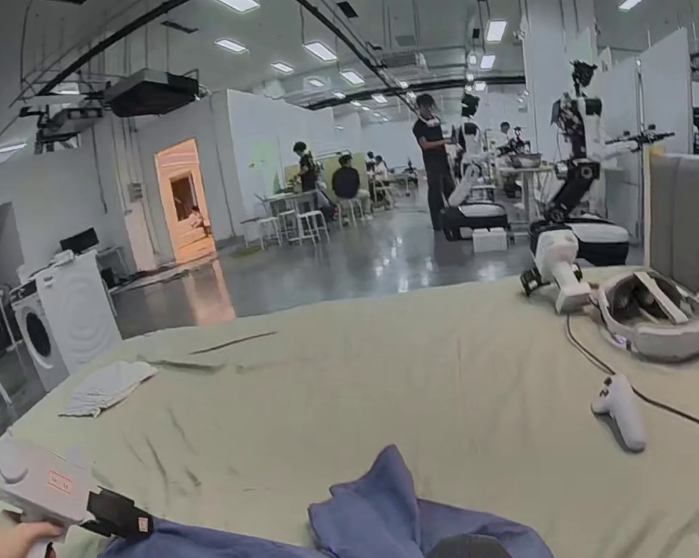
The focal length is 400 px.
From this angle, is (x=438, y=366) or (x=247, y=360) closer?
(x=438, y=366)

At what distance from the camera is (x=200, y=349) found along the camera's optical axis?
3.553 ft

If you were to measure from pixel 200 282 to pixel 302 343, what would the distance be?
4.586 meters

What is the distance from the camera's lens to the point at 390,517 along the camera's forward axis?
0.357m

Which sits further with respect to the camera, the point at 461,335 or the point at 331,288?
the point at 331,288

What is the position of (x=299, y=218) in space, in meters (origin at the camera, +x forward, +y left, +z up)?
(6.384, 0.819, 0.968)

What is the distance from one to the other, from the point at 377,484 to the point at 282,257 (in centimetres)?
503.7

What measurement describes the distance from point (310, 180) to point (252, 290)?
3.262 metres

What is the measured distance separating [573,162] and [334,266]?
2.498 metres

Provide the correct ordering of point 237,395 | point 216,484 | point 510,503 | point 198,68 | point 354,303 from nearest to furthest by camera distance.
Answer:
1. point 510,503
2. point 216,484
3. point 237,395
4. point 354,303
5. point 198,68

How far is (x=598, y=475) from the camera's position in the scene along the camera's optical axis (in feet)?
1.134

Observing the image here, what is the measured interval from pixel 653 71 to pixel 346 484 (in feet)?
11.511

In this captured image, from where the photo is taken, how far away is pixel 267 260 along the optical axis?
5.412 metres

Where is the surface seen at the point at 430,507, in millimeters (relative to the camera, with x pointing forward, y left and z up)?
(363, -75, -238)

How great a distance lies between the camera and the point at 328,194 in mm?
6860

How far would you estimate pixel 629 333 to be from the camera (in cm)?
56.7

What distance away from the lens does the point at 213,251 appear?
7552 millimetres

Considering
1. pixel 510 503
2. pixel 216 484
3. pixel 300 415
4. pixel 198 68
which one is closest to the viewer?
pixel 510 503

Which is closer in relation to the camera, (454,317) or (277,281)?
(454,317)

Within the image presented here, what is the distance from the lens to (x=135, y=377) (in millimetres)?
966

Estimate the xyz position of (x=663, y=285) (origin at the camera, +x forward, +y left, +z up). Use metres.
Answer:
(0.642, -0.633, 0.017)

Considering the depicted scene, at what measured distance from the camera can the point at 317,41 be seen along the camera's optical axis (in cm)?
682.7

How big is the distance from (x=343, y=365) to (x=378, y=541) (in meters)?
0.462
